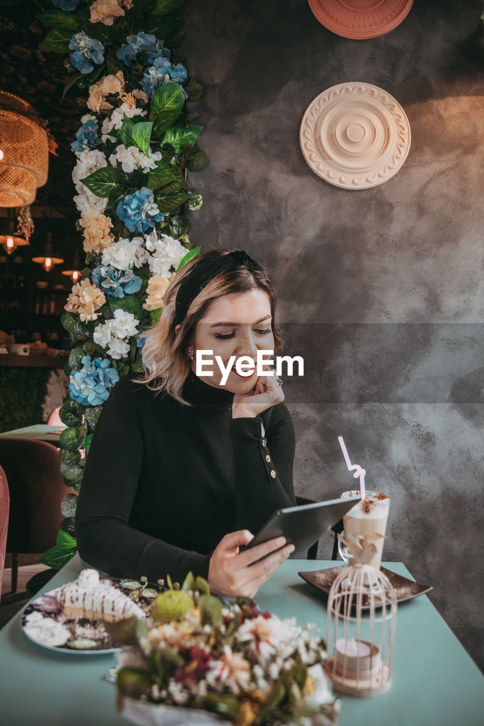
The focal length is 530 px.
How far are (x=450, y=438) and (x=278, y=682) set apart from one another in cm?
169

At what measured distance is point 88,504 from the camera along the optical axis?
1.28 metres

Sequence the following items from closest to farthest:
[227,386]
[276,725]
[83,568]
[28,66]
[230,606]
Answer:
1. [276,725]
2. [230,606]
3. [83,568]
4. [227,386]
5. [28,66]

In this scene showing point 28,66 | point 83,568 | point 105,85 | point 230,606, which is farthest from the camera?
point 28,66

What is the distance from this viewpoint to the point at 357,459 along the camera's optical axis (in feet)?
6.77

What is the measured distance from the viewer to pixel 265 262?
2127mm

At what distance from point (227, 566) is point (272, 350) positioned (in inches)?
29.6

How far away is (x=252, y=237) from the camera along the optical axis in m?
2.13

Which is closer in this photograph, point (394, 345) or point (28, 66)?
point (394, 345)

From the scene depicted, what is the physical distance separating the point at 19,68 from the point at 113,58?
2.47m

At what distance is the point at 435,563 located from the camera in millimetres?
2049

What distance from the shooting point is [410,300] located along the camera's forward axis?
2.07 m

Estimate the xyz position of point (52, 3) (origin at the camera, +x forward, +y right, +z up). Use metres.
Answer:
(2.22, -0.80, 1.52)

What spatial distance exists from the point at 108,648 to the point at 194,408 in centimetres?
78

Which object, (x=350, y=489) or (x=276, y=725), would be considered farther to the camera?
(x=350, y=489)

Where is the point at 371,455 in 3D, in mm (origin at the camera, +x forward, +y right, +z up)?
(2062, 507, -361)

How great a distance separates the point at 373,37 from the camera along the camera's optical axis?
2.04 metres

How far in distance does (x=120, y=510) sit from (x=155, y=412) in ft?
0.98

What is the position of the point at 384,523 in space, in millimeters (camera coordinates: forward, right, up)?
(1159, 315, -354)

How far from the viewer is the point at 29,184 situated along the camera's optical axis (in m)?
3.51

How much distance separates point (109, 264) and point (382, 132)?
118cm

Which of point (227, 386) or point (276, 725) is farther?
point (227, 386)

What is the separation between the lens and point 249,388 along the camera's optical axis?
157 centimetres
